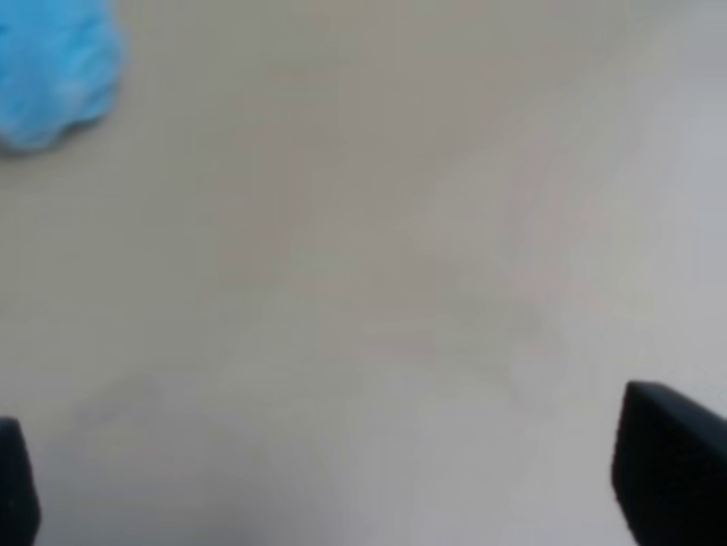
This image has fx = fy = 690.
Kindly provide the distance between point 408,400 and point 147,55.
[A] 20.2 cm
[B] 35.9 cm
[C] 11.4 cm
B
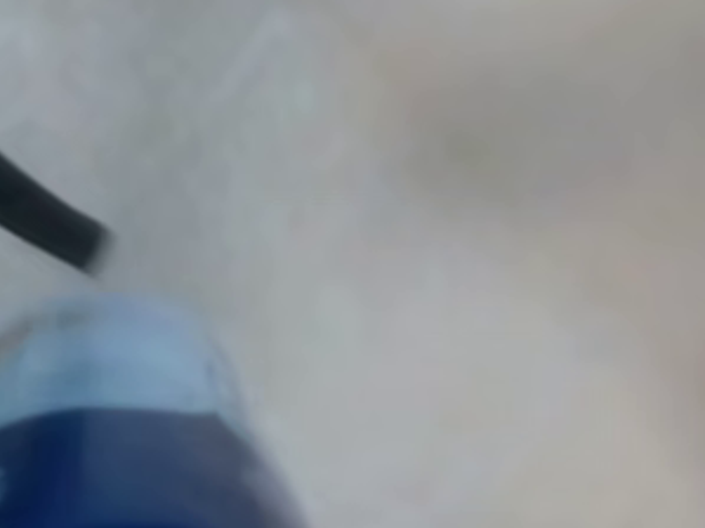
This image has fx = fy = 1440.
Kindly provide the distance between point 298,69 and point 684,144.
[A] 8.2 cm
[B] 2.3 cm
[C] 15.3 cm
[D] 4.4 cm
C
